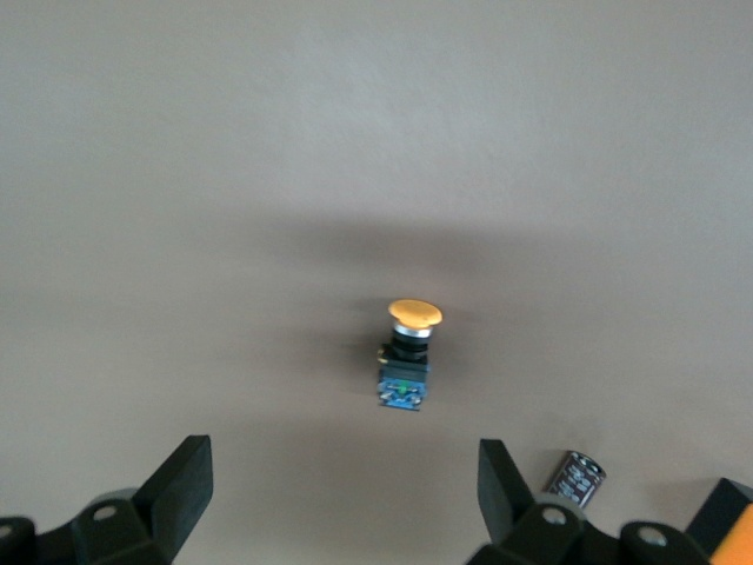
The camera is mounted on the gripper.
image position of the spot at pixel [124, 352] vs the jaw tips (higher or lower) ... higher
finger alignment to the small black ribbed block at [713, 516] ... right by 29.0 cm, then down by 15.6 cm
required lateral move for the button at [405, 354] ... right
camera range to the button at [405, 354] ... 33.4 cm
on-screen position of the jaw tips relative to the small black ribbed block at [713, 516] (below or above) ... above
